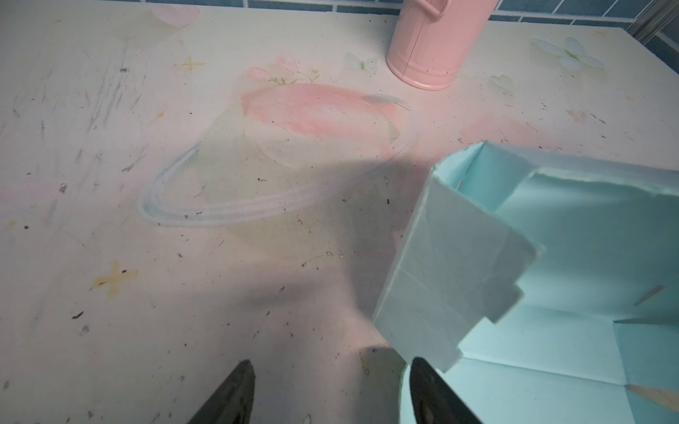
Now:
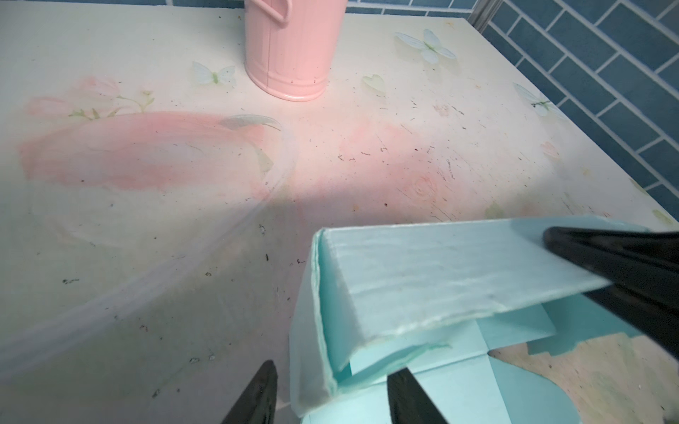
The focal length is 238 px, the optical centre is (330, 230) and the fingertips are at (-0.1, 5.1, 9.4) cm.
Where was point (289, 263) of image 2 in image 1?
[404, 211]
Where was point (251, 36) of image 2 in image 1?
[401, 31]
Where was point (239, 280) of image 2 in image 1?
[365, 211]
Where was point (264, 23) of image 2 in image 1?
[418, 18]
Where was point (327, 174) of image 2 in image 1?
[445, 151]
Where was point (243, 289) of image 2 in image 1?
[367, 218]
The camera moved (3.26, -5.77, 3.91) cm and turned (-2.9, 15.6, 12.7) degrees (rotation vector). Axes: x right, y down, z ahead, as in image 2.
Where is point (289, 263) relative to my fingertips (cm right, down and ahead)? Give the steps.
Match in image 1: (404, 211)
Lens distortion: small
Without the rotation = (404, 211) rotated by (2.9, -15.6, -12.7) degrees = (331, 192)
Parallax in y = 192 - 263 = -71 px
Pixels from centre = 192 - 230 = -38 px
Depth = (focal length * move down - pixels from centre * move ahead) / parallax = (238 * (-5.77) - (-38) * 3.91) / (-71) = (-1373.26 - (-148.58)) / (-71) = -1224.68 / (-71) = 17.2 cm
Right of the camera ≈ -3.0 cm
Down from the camera ≈ 2.2 cm
From the fingertips = (right, down, depth) - fingertips = (-3.0, 2.2, 17.2) - (-0.1, 5.1, 9.4) = (-2.9, -2.9, 7.8) cm
Between the fingers? no
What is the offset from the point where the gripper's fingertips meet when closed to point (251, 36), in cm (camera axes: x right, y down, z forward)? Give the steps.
Match in image 1: (401, 31)
Lens distortion: small, but non-square pixels can throw off triangulation
Estimated depth ≈ 22.6 cm
Right of the camera ≈ -7.5 cm
Down from the camera ≈ -17.3 cm
From the fingertips = (right, down, depth) - fingertips = (-7.5, -17.3, 22.6) - (-0.1, 5.1, 9.4) = (-7.4, -22.4, 13.2) cm
Between the fingers? no
